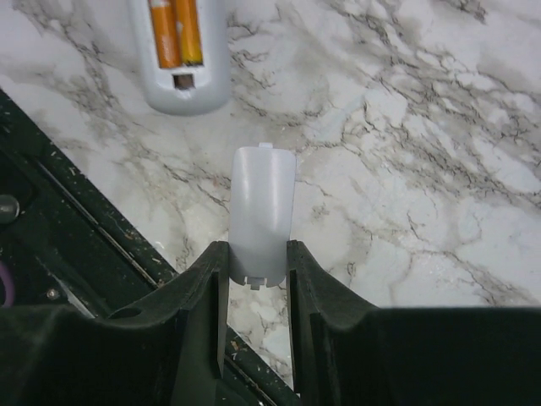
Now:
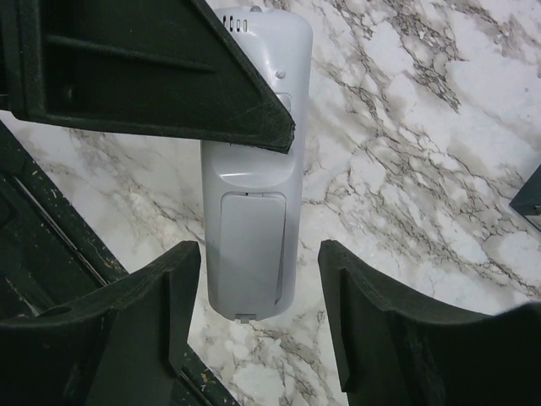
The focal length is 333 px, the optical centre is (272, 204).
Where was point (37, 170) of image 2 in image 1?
[55, 151]
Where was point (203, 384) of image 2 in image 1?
[234, 352]
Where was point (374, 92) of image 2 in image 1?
[383, 17]
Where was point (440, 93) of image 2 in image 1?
[461, 5]
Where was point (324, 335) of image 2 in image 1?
[357, 289]
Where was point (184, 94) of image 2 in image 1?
moved
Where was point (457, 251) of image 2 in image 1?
[504, 181]
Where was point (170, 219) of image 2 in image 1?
[182, 181]
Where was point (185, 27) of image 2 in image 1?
moved
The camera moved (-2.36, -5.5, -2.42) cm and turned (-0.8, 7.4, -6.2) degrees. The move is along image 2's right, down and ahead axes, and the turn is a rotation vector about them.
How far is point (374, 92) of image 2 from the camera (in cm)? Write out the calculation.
Same point in image 1: (383, 17)
Lens distortion: small
With the camera's turn undone = (383, 17) rotated by (0.8, -7.4, 6.2) degrees = (357, 28)
Shift in y = 28 − 92 = -64 px
Pixels from centre = 28 − 204 = -176 px
Depth = (focal length × move down − pixels from centre × move ahead) ÷ shift = (333 × (-5.5) − (-176) × (-2.42)) ÷ (-64) = (-1831.5 − 425.92) ÷ (-64) = -2257.42 ÷ (-64) = 35.3 cm
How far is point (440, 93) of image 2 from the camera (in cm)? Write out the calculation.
Same point in image 1: (461, 5)
Lens distortion: small
With the camera's turn undone = (461, 5) rotated by (0.8, -7.4, 6.2) degrees = (428, 30)
Shift in y = 30 − 93 = -63 px
Pixels from centre = 30 − 204 = -174 px
Depth = (focal length × move down − pixels from centre × move ahead) ÷ shift = (333 × (-5.5) − (-174) × (-2.42)) ÷ (-63) = (-1831.5 − 421.08) ÷ (-63) = -2252.58 ÷ (-63) = 35.8 cm
